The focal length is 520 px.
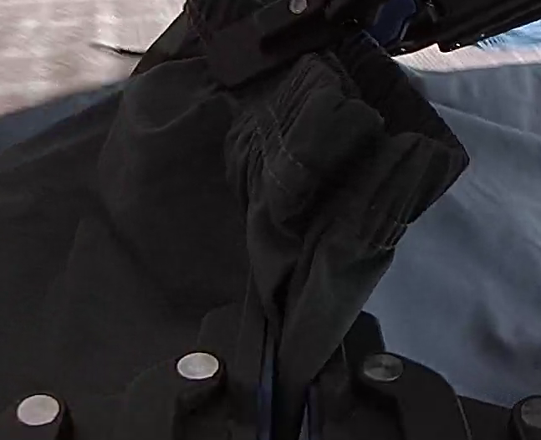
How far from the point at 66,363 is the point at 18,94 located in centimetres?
17.3

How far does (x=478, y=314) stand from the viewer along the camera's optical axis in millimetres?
227

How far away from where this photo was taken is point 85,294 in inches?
7.53

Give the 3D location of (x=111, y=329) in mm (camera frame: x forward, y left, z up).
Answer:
(185, 59, -42)

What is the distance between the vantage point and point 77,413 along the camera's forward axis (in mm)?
72

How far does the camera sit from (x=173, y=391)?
74 mm

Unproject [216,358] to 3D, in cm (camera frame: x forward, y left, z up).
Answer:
(8.1, 0.9, -2.2)

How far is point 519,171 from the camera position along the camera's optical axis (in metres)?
0.301

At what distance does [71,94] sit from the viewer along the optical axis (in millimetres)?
280

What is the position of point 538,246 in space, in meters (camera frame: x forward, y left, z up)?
(0.263, -0.149, -0.020)

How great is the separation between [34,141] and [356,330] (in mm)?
206

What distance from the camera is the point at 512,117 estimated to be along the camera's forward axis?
1.082ft

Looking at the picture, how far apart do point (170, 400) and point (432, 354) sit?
0.163 metres

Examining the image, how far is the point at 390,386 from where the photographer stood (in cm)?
7.5

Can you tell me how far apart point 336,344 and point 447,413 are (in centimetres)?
2.5

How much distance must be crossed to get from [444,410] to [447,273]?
0.181 meters

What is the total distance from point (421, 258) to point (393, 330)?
44 millimetres

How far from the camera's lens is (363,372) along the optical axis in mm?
78
